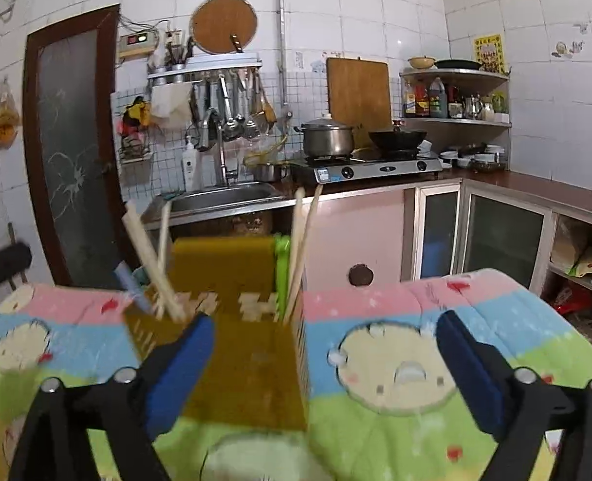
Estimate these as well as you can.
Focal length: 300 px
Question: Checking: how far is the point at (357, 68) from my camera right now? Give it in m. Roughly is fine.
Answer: ~1.6 metres.

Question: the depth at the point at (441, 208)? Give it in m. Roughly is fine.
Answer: ~1.4 metres.

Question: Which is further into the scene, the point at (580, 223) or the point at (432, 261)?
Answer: The point at (432, 261).

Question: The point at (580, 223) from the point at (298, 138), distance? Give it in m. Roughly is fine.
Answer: ~1.5 metres.

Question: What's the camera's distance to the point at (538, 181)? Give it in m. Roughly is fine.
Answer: ~1.2 metres.

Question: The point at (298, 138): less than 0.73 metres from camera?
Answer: No.

